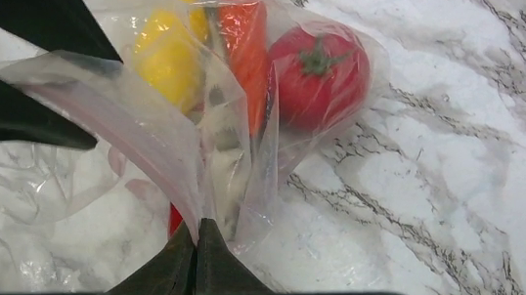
From the lens, the bag is about 0.261 meters away.
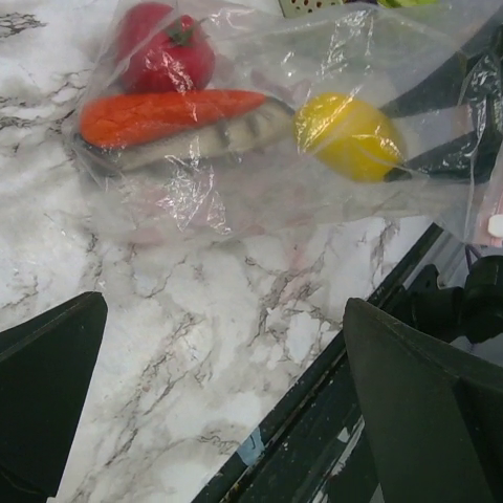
From the lens, the orange carrot is about 0.306 meters away.
